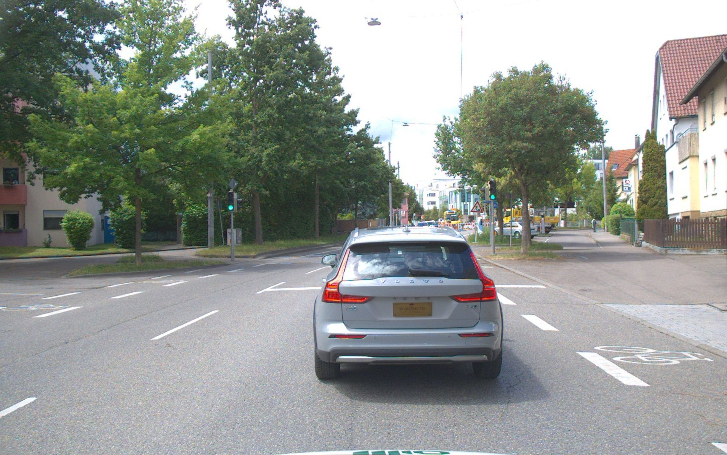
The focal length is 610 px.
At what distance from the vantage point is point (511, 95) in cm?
2286

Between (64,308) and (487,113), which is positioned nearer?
(64,308)

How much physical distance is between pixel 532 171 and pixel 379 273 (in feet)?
67.2

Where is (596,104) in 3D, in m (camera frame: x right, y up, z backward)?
(8.44, 4.22, -22.71)

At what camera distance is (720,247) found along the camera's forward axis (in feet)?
76.2

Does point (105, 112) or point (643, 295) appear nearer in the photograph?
point (643, 295)

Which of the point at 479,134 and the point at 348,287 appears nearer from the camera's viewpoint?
the point at 348,287

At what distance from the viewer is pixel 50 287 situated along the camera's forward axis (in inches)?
726

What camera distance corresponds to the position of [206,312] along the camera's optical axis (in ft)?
38.7

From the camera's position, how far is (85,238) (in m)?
37.6

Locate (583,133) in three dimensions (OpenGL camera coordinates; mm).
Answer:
(7929, 3185, -22648)

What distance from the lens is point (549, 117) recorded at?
22371 mm

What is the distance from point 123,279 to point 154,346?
536 inches

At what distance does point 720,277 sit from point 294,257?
72.0ft

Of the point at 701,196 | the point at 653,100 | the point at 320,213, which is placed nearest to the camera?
the point at 701,196

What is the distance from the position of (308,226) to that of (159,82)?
33.0m

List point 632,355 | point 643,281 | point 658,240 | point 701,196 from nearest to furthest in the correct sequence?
point 632,355 < point 643,281 < point 658,240 < point 701,196

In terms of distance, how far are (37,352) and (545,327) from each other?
7203 millimetres

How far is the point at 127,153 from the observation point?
90.9 ft

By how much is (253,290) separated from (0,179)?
31.9 m

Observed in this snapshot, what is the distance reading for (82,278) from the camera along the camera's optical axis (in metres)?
21.5

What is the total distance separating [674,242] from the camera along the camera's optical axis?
24892 millimetres

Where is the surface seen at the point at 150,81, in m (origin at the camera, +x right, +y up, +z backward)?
(-8.84, 5.46, -24.69)
